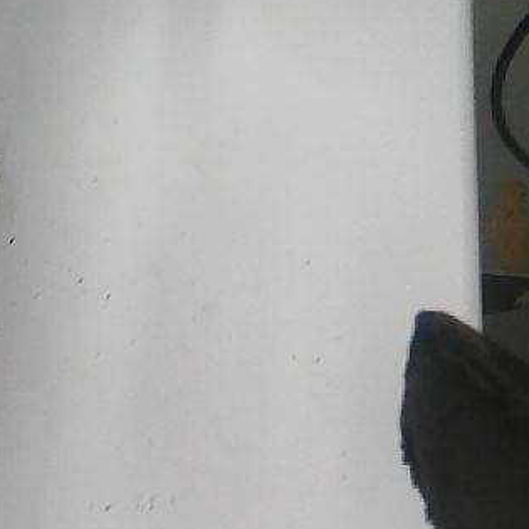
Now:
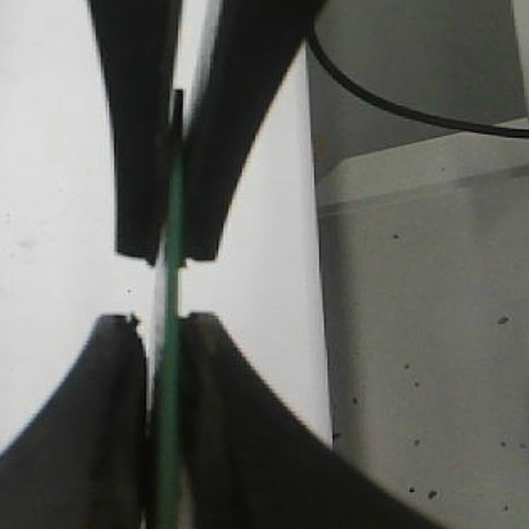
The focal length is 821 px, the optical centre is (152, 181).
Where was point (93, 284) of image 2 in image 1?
[261, 346]
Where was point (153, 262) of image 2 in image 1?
moved
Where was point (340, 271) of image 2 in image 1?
out of view
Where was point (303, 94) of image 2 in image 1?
[466, 185]
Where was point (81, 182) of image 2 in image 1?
[255, 257]
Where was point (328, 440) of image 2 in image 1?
hidden
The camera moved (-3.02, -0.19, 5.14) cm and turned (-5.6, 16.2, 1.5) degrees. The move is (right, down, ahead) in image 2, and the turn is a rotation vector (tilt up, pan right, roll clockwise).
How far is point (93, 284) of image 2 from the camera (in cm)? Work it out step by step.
In image 1: (261, 346)
Lens distortion: small
Without the rotation = (261, 346) rotated by (5.6, -16.2, -1.5) degrees = (30, 264)
Disparity in x = 30 - 93 = -63 px
Pixels from centre = 30 - 152 = -122 px
Depth = (focal length * move right - pixels from centre * move ahead) / disparity = (821 * (-3.02) - (-122) * 5.14) / (-63) = (-2479.42 - (-627.08)) / (-63) = -1852.34 / (-63) = 29.4 cm
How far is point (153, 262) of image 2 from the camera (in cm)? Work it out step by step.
In image 1: it moved, so can't triangulate
Estimated depth: about 12.5 cm
